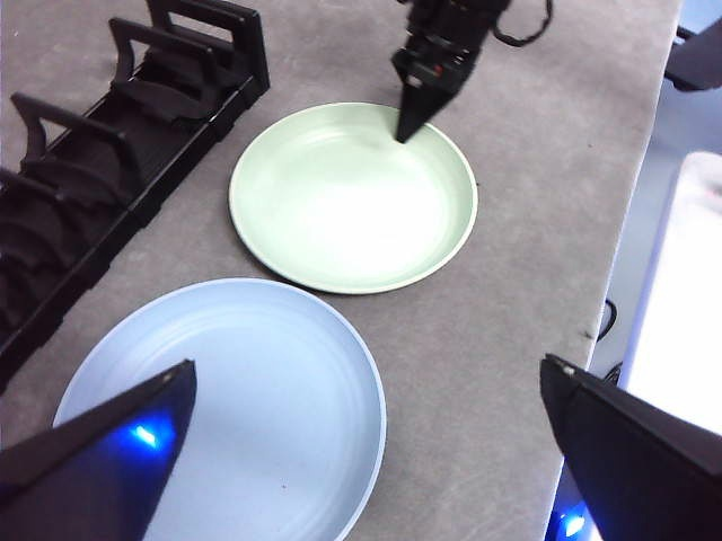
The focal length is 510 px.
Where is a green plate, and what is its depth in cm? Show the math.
Position in the image: (349, 203)
Endpoints: (228, 198), (477, 198)
Size in the image = 477 − 228 = 249 px
True size ≈ 20.4 cm
Depth = focal length × true size ÷ size in the image = 510 × 20.4 ÷ 249 = 41.8 cm
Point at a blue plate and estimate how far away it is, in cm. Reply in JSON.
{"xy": [227, 417], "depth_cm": 33.5}
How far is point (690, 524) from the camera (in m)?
0.081
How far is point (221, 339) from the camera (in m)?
0.363
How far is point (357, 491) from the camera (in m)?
0.300
